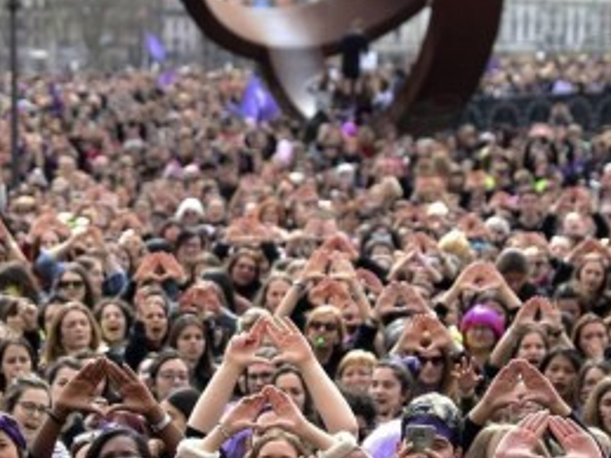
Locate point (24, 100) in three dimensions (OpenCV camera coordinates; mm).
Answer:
(-4395, -2015, 53601)

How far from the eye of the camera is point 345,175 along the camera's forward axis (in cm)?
2897

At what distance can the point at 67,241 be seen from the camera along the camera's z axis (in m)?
20.8

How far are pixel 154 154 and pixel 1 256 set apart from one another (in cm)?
1638

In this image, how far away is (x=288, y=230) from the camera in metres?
24.3

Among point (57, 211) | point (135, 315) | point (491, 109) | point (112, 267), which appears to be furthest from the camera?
point (491, 109)

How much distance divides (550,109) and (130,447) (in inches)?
1387

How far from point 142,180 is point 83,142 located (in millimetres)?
6224

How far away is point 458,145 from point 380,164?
17.6 ft

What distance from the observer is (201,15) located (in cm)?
4022

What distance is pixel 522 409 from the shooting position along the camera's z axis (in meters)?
12.4

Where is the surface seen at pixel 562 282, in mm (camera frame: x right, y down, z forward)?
(1494, 309, 20015)

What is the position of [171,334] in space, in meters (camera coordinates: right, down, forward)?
(-0.61, 0.48, 15.57)

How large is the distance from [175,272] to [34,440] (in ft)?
21.0

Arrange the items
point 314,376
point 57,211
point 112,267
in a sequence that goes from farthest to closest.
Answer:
point 57,211
point 112,267
point 314,376

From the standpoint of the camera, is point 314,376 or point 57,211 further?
point 57,211

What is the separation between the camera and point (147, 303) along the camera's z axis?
1591 cm

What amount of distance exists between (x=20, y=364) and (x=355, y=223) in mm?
10700

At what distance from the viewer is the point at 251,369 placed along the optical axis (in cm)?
1341

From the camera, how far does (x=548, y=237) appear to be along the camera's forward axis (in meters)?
23.9

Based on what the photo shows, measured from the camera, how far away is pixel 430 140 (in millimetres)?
33243

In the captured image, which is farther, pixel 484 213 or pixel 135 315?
pixel 484 213
